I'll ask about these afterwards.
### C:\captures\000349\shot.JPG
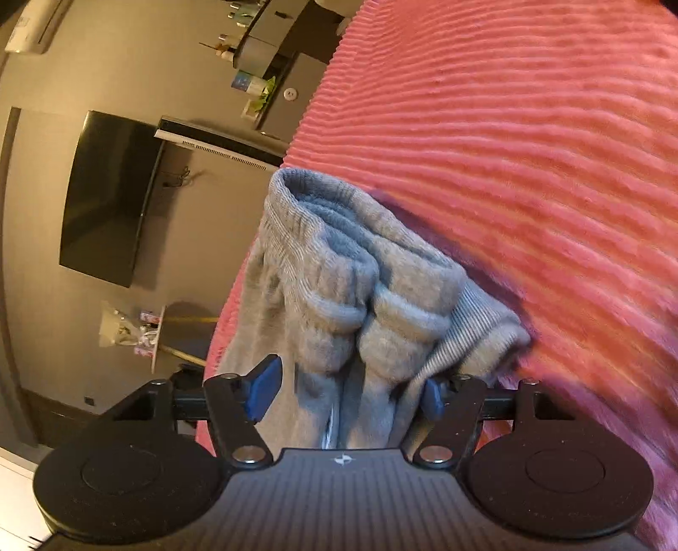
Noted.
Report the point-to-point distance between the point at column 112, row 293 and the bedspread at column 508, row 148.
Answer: 224.6 cm
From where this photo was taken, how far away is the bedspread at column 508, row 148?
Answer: About 13.9 cm from the camera.
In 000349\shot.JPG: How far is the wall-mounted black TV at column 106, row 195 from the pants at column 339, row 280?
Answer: My estimate is 193.9 cm.
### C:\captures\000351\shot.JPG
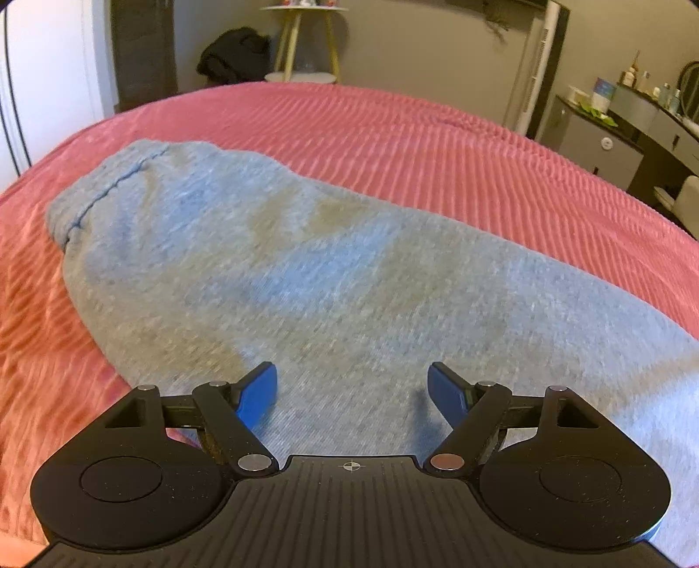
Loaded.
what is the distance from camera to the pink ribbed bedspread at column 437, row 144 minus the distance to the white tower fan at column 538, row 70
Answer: Around -66.4 cm, I think.
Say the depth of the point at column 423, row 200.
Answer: It's roughly 28.0 cm from the lens.
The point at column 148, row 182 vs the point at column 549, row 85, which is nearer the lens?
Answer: Should be the point at column 148, row 182.
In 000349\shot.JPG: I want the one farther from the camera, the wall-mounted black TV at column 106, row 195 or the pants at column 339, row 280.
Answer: My answer is the wall-mounted black TV.
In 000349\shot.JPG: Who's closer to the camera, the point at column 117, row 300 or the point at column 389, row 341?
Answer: The point at column 389, row 341 sits closer.
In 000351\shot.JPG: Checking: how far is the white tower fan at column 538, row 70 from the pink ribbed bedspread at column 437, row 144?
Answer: Best guess: 124.9 cm.
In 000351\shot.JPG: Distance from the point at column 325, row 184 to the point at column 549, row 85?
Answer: I'd say 148.8 cm.
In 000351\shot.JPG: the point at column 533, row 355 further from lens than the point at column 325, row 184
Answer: no
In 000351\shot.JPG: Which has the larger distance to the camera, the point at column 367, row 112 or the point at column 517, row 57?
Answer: The farther one is the point at column 517, row 57.
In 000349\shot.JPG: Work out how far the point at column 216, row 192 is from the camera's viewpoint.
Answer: I'd say 167.7 cm.
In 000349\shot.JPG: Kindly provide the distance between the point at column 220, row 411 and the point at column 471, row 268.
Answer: Looks like 13.3 cm.
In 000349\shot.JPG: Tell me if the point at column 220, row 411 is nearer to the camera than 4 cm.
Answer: no
